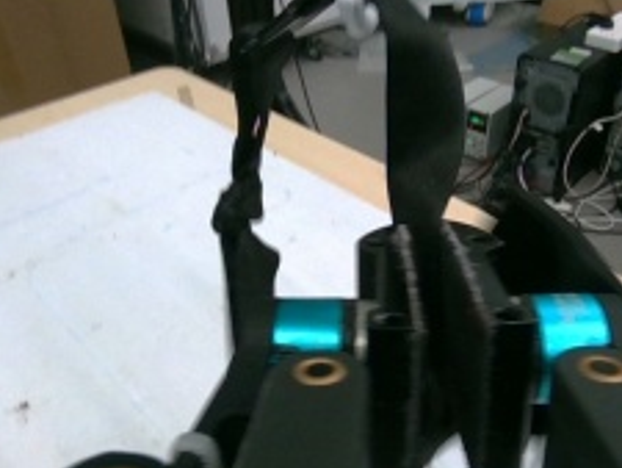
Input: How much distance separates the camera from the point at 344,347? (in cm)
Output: 8.2 cm.
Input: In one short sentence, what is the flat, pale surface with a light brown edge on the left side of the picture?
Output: It is a table with a white top.
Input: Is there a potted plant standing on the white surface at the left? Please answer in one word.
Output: No
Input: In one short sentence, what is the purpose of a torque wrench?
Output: A torque wrench is used to tighten a fastener to a specified torque.
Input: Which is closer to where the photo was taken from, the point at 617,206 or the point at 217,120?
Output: The point at 217,120.
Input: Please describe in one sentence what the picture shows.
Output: A black gripper with bright blue parts holds a black strap beside a white table, with electronic equipment and cables in the background.
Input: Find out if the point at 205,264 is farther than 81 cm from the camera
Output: No.
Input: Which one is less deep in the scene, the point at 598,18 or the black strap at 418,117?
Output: The black strap at 418,117.
